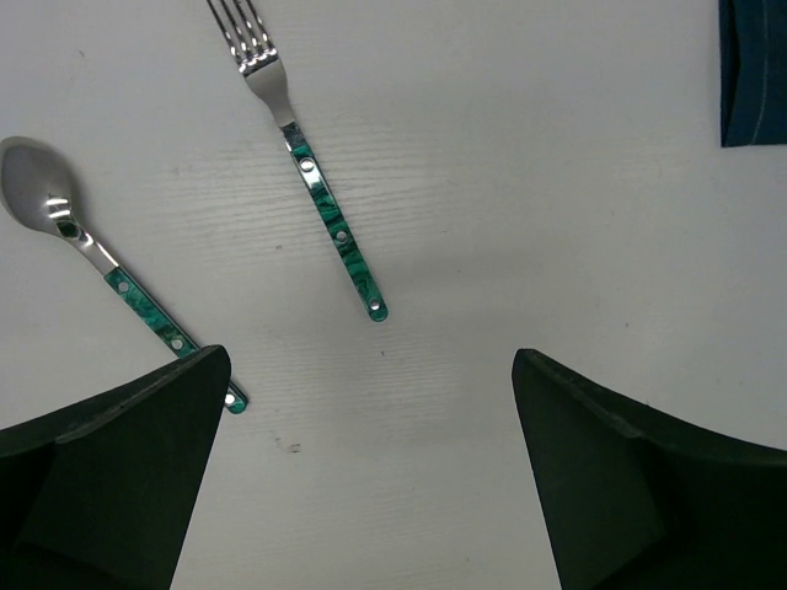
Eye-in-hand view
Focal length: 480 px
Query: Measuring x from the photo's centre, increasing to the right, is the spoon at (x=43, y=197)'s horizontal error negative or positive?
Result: negative
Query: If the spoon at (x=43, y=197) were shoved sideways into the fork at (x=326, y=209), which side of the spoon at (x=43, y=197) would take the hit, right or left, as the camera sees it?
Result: right
